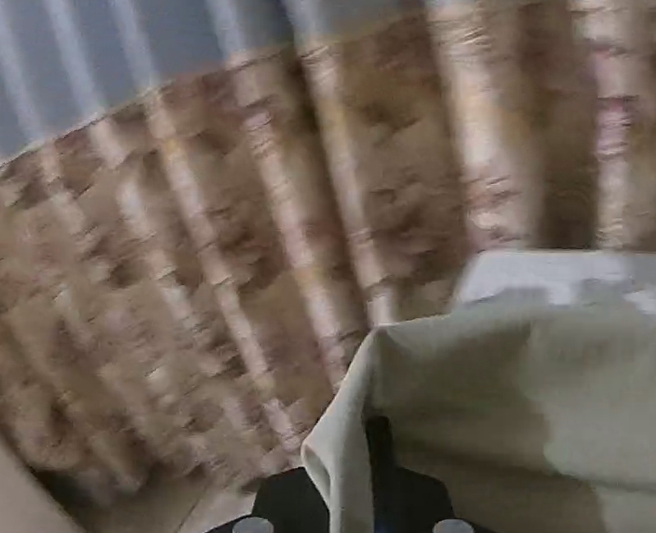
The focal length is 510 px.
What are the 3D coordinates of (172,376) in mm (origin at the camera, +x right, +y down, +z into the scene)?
(-323, 222, 994)

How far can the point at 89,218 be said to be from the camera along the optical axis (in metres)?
0.829

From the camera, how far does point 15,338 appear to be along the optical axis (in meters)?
1.041

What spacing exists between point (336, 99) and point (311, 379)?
45.1cm

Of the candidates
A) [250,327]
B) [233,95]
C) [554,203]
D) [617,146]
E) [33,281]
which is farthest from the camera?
[33,281]

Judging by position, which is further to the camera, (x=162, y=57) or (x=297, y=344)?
(x=297, y=344)

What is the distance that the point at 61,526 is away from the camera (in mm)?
1030

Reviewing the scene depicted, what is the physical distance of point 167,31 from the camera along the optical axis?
0.527 m

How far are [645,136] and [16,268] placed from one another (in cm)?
117.5

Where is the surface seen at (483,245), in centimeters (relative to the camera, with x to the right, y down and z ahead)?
(16.8, -2.5, 53.3)

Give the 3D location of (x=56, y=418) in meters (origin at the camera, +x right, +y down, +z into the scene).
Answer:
(-0.692, 0.368, 1.107)

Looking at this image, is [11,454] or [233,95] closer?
[233,95]

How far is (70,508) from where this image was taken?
3.900 feet

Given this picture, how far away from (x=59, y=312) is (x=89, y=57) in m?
0.641

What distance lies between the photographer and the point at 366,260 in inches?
22.86

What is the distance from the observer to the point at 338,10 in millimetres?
459

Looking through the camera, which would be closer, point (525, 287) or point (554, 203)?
point (525, 287)

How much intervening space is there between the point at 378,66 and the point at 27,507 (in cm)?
118.7

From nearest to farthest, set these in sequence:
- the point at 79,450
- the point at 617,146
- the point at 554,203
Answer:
the point at 617,146 → the point at 554,203 → the point at 79,450

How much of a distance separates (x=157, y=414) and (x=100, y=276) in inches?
15.35

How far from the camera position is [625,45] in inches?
14.27

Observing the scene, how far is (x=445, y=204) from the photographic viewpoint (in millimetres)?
589

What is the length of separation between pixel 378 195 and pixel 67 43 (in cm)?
49.9
